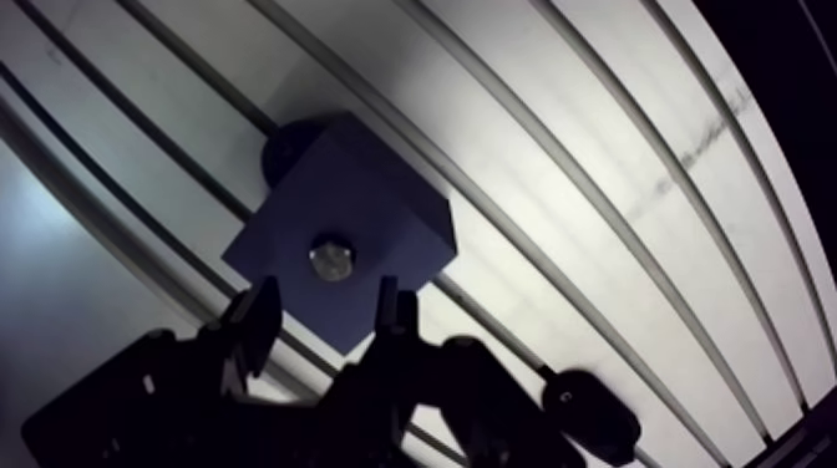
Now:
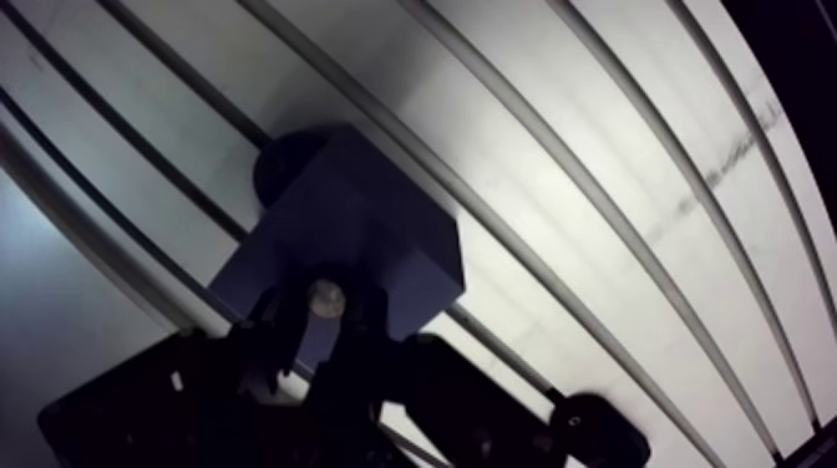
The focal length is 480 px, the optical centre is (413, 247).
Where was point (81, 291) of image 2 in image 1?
[91, 276]
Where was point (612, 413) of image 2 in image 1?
[602, 390]
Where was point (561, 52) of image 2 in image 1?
[542, 46]
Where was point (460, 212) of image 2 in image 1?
[451, 192]
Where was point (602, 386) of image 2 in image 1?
[591, 363]
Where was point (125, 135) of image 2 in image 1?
[139, 124]
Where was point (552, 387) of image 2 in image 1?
[544, 364]
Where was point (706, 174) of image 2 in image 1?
[681, 156]
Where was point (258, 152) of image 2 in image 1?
[266, 139]
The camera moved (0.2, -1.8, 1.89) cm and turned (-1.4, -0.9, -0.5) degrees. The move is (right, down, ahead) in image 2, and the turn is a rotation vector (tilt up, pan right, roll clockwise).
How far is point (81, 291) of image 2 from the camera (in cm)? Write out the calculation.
In image 1: (91, 276)
Lens distortion: too large to triangulate
Depth by eye ≈ 25.8 cm
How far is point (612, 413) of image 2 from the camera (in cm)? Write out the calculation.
In image 1: (602, 390)
Lens distortion: too large to triangulate
Depth by eye ≈ 28.8 cm
